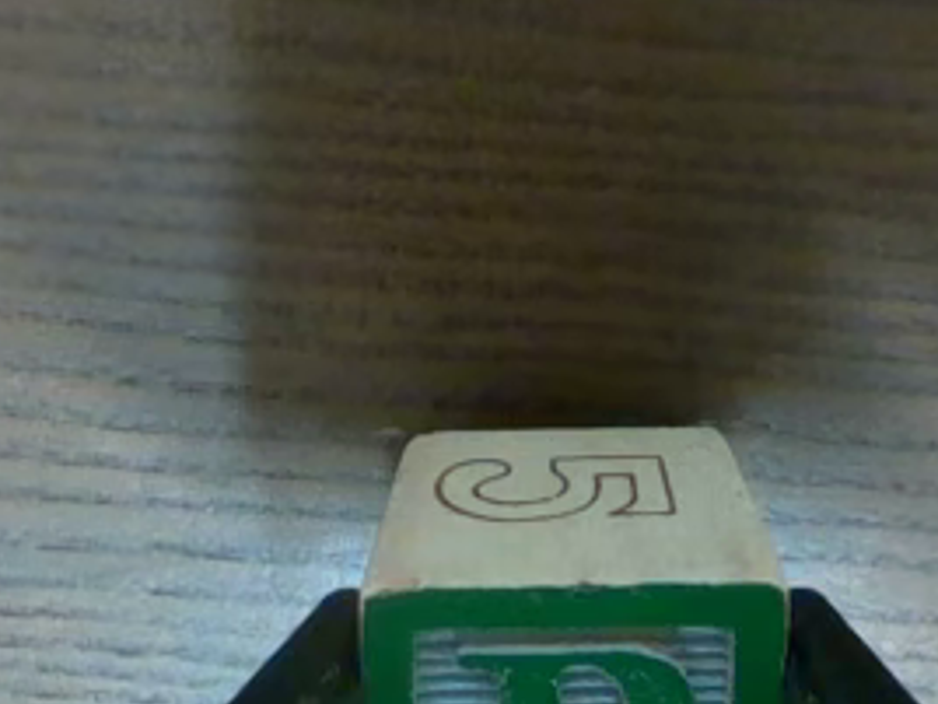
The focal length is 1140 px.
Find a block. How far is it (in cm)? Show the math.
Location: (572, 593)
Edge pixels: (362, 656), (782, 656)
Span in the image = 782 − 362 = 420 px
Actual span ≈ 2.8 cm
Distance from the camera = focal length × actual span ÷ span in the image = 1140 × 2.8 ÷ 420 = 7.6 cm
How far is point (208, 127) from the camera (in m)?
0.110
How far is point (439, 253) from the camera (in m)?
0.113
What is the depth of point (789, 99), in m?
0.112
